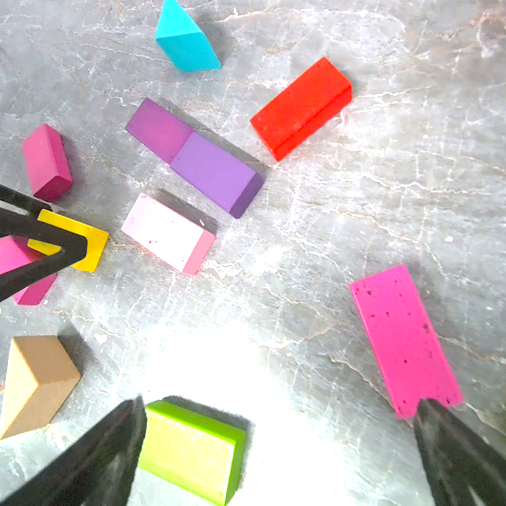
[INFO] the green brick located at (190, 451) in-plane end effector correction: 48 millimeters to the left, 68 millimeters down
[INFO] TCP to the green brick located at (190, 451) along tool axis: 28 millimeters
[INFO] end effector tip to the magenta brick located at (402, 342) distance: 68 millimeters
